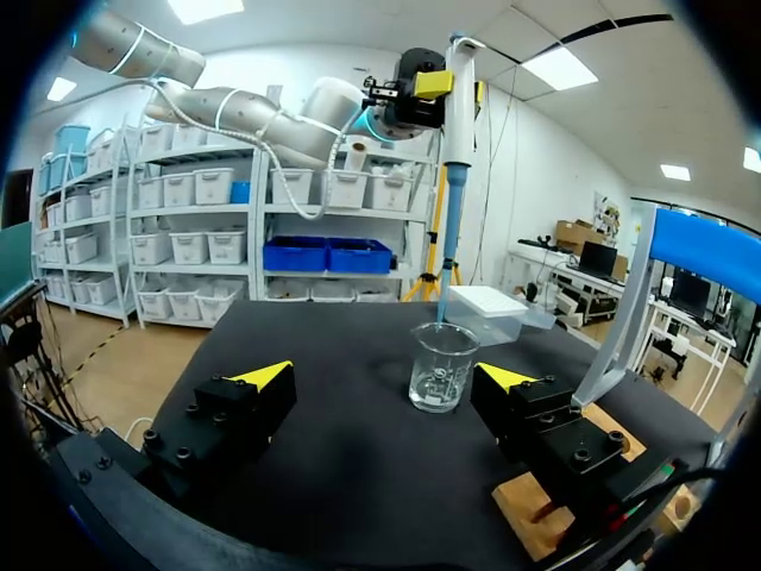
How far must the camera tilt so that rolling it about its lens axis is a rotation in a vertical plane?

Roughly 18°

